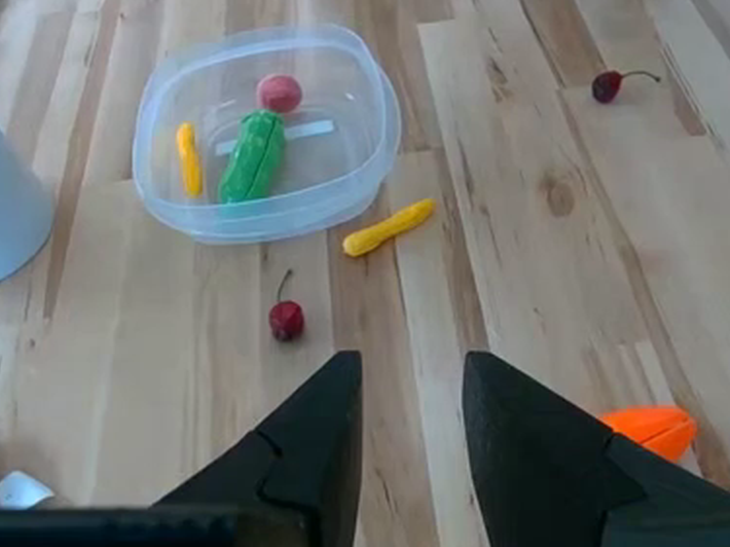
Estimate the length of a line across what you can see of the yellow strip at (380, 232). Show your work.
True span ≈ 6.8 cm
Edges: (343, 252), (435, 205)
Span in the image = √((435 - 343)² + (252 - 205)²) = 103 px
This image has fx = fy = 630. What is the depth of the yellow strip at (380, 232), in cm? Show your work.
Depth = focal length · true span / span in the image = 630 · 6.8 / 103 = 41.6 cm
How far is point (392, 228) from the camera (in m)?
0.40
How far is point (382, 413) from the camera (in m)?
0.34
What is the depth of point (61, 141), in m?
0.49
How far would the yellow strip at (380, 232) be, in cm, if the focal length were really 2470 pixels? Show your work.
Depth = focal length · true span / span in the image = 2470 · 6.8 / 103 = 163.1 cm
